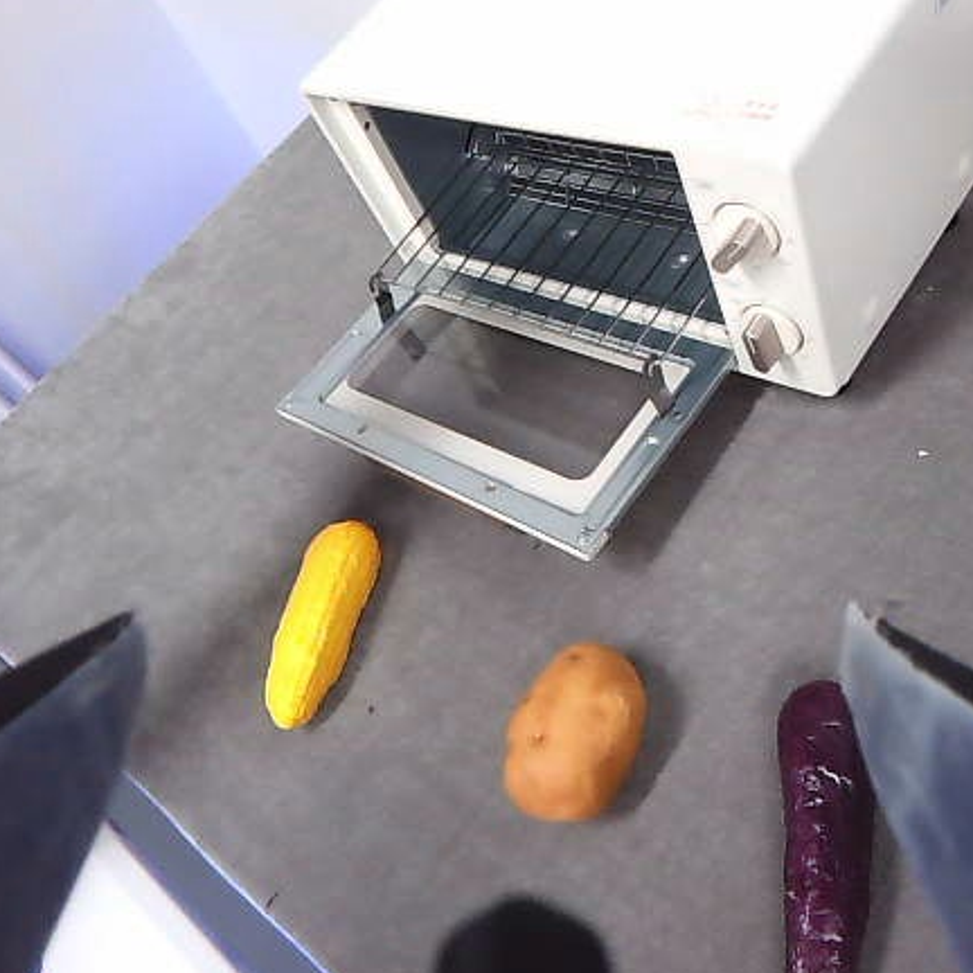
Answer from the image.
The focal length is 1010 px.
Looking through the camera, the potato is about 49.4 cm away.
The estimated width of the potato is 6.6 cm.
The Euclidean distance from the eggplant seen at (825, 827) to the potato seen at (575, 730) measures 12.0 cm.
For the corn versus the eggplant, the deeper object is the corn.
